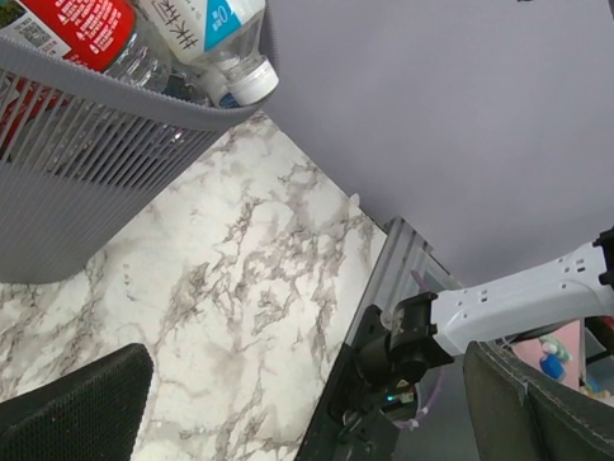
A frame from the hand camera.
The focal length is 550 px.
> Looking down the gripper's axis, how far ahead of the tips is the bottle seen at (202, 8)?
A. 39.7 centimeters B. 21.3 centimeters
B. 21.3 centimeters
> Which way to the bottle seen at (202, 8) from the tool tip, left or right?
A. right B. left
B. left
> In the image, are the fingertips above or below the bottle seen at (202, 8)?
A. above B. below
B. below
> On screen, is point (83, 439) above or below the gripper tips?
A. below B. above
A. below
